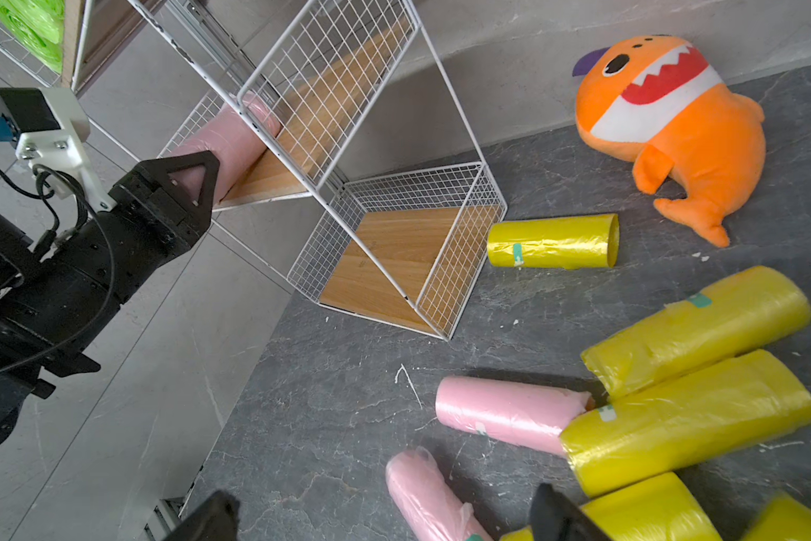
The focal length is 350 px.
> Ranking the objects by how close they appear to the image's bottom edge, closest first, does the orange plush shark rank above the yellow roll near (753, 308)?
1) no 2) yes
1)
> If this image loads line by line from the bottom up, which of the orange plush shark or the yellow roll appears on screen first?
1) the orange plush shark 2) the yellow roll
2)
> Should the camera pan right to bring the orange plush shark to the centre of the shot?
1) yes 2) no
1)
